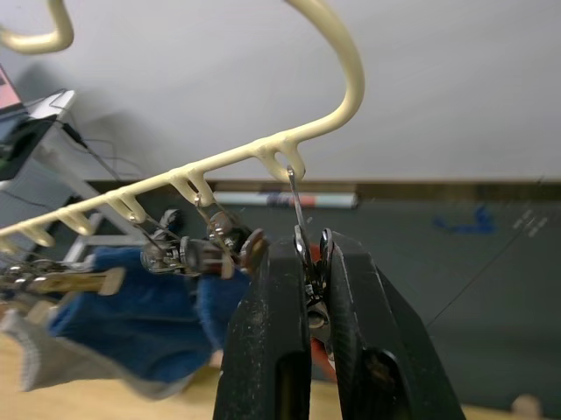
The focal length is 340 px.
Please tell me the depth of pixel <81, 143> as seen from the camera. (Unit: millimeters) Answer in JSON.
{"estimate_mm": 1004}
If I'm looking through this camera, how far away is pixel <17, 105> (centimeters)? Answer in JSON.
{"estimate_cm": 102.3}
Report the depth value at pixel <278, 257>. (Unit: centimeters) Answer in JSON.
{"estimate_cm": 8.2}
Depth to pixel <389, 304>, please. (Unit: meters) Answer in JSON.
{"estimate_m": 0.068}
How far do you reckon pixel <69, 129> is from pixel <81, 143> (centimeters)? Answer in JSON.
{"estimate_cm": 4.7}
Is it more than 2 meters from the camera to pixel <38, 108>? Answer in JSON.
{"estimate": false}
